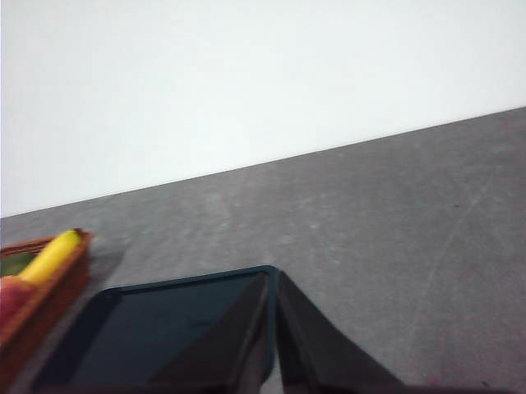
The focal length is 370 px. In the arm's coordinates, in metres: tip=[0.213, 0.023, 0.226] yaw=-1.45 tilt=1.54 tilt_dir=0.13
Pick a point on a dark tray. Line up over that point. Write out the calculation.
Dark tray: pixel (156, 328)
Spot straight below the gripper: below the picture
Offset right in the picture ≈ -0.193 m
Offset up in the picture ≈ 0.229 m
Picture right, in the arm's axes = (cos(yaw), sin(yaw)) = (cos(-1.45), sin(-1.45)) = (0.121, -0.993)
Picture up, in the arm's axes = (-sin(yaw), cos(yaw)) = (0.993, 0.121)
Move = offset right * picture right + offset up * picture up = -0.193 * (0.121, -0.993) + 0.229 * (0.993, 0.121) = (0.204, 0.219) m
New position = tip + move = (0.213, 0.023) + (0.204, 0.219) = (0.417, 0.242) m
Length of the move = sqrt(0.204^2 + 0.219^2) = 0.299 m
Already lined up (within 0.02 m)? 0.299 >= 0.02, so no
